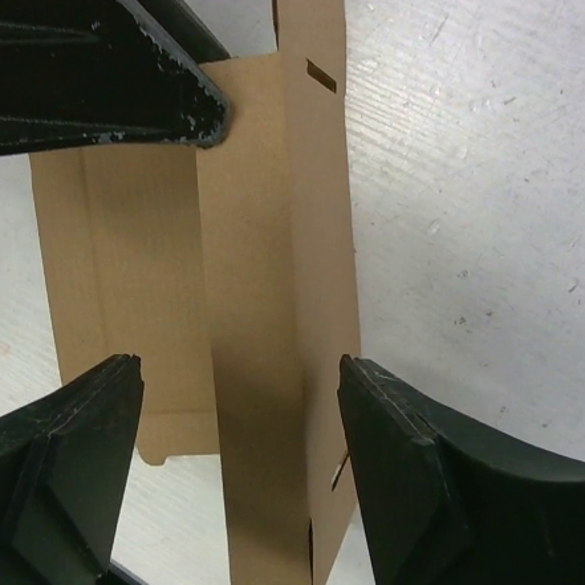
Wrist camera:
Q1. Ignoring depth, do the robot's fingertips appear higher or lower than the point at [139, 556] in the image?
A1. higher

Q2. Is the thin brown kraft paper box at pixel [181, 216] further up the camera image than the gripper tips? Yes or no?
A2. yes

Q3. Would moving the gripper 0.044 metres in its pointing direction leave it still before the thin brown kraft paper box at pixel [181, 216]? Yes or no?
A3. yes

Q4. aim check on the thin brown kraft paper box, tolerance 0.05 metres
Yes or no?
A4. yes

